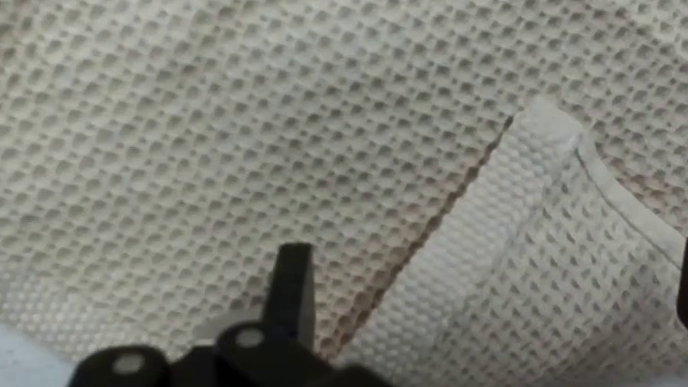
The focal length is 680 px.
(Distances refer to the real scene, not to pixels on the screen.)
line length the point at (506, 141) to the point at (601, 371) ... 3 in.
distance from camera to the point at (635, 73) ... 7 in.
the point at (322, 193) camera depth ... 7 in.
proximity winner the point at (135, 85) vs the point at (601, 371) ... The point at (135, 85).
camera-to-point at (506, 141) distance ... 7 in.
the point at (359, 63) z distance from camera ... 6 in.
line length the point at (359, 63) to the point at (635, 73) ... 3 in.
